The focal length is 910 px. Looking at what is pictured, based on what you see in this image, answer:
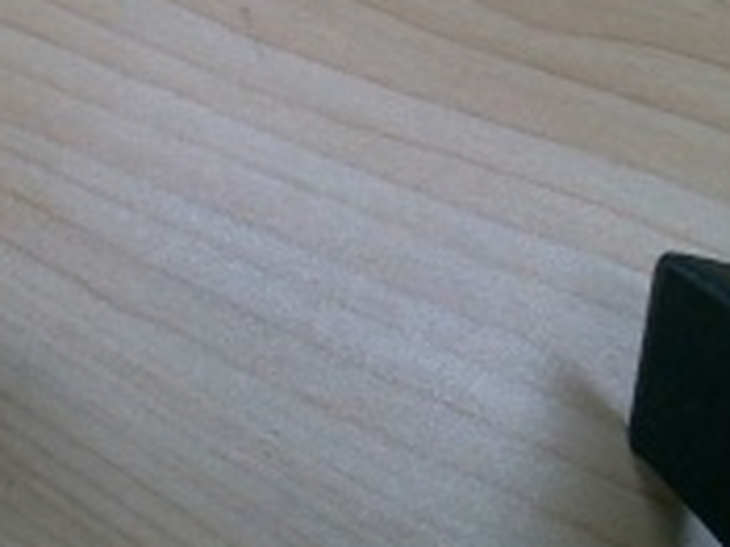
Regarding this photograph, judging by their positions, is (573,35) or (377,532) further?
(573,35)

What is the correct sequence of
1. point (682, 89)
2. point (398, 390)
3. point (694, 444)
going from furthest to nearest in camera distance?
point (682, 89), point (398, 390), point (694, 444)

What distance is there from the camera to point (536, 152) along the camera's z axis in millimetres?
125

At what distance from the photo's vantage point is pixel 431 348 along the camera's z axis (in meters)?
0.11

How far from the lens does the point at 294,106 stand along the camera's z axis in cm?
12.2

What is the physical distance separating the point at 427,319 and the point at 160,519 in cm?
3.9

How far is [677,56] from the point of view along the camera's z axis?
136 mm

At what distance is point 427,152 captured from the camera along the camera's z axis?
0.12 meters

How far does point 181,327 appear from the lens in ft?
0.34

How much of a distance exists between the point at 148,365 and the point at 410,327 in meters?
0.03

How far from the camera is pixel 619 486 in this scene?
0.350 ft

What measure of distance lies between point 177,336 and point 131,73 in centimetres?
4.0

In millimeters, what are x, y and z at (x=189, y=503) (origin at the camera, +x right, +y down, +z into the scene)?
(-19, 25, 96)

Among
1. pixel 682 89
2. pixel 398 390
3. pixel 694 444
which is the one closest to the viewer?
pixel 694 444

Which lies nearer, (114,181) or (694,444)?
(694,444)

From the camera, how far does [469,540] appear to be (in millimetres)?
100

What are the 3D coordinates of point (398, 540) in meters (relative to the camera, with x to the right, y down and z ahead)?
(0.003, 0.028, 0.099)

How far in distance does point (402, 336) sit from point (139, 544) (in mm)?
38

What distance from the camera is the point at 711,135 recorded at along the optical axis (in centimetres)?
13.0

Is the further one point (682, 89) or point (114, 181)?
point (682, 89)

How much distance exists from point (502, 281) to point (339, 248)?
20 millimetres

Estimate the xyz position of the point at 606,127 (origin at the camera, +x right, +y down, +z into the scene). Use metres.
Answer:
(0.032, -0.020, 0.128)

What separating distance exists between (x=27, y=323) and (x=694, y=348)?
0.07 metres
